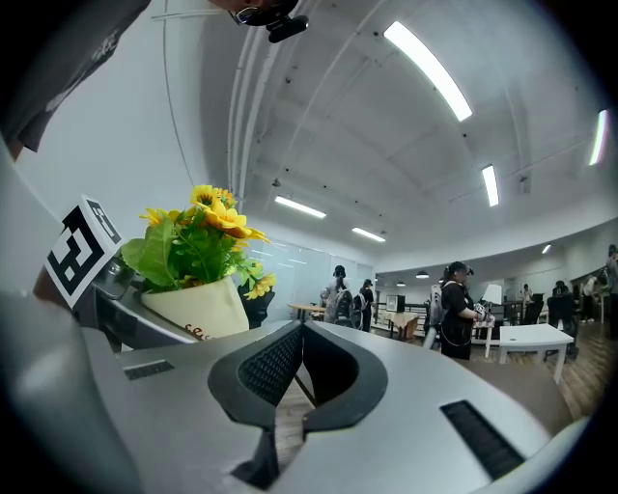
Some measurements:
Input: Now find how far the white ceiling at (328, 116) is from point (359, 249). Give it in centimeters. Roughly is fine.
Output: 484
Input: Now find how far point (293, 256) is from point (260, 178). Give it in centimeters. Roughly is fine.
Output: 253
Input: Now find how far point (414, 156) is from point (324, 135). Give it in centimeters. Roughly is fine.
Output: 198
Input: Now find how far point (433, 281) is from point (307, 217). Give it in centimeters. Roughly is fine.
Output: 614
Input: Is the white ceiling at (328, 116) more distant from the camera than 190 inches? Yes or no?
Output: No.
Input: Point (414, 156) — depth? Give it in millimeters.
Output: 2417
